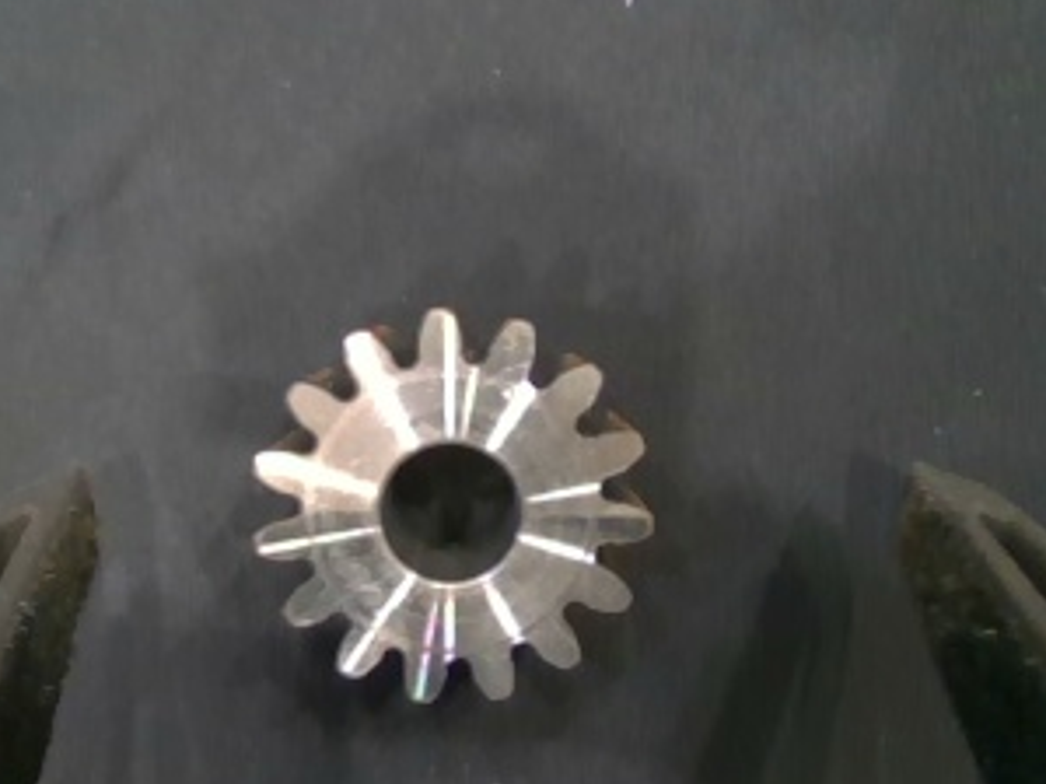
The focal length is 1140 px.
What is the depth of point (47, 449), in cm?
14.8
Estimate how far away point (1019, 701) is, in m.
0.10
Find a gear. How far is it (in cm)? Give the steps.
Pixel: (456, 519)
Edge pixels: (454, 316), (454, 659)
Size in the image = 659 − 316 = 343 px
True size ≈ 3.8 cm
Depth = focal length × true size / size in the image = 1140 × 3.8 / 343 = 12.6 cm
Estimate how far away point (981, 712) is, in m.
0.11
